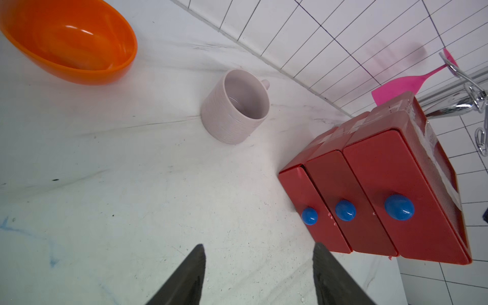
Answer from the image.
Operator: How far is the pale mauve mug displaced sideways from the gripper fingers? (Unit: meters)
Robot: left 0.027 m
Operator: Horizontal alignment with the orange bowl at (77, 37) requires moving which way, left or right?
Robot: left
Operator: I'd like to know the vertical offset, gripper frame, from my fingers' line to the orange bowl. (Unit: meters)
Robot: up 0.114 m
Operator: Up or down, in the image from the gripper's camera, to point the fingers at the pale mauve mug?
Robot: up
